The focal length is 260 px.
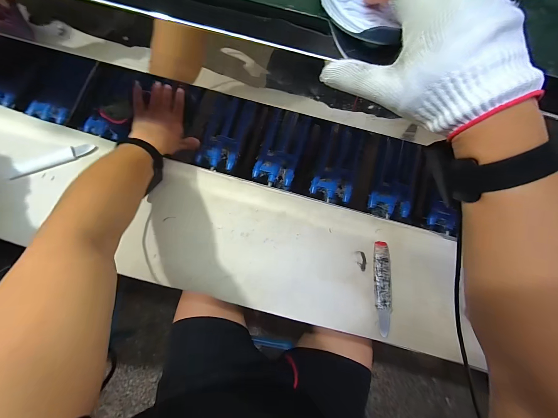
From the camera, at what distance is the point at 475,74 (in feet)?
0.615

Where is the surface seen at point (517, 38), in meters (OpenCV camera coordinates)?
(0.178, -0.127, 0.193)

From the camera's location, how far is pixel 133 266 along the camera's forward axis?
1.565 feet

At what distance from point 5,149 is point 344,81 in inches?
26.48

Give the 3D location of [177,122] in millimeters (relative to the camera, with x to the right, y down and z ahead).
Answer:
(-213, -180, 540)

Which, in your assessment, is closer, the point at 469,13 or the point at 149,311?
the point at 469,13

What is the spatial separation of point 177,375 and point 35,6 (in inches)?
34.04

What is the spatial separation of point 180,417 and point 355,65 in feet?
2.497

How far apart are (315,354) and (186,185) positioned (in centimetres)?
50.2

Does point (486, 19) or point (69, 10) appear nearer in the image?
point (486, 19)

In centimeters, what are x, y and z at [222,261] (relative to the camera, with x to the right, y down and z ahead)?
(-10.8, 10.1, 49.4)

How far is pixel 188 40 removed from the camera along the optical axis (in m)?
0.421

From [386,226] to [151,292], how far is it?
3.410ft

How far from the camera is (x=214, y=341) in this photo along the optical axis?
67.4 centimetres

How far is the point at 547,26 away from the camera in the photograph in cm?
26.7

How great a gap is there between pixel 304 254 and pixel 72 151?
0.509 meters

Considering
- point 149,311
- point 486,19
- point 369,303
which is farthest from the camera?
point 149,311

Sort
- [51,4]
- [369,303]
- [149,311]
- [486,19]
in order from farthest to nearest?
[149,311], [51,4], [369,303], [486,19]

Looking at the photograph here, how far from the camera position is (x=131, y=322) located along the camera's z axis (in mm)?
1112

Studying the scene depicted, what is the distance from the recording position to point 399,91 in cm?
21.4

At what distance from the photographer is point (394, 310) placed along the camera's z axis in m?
0.502

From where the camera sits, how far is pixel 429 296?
18.26 inches
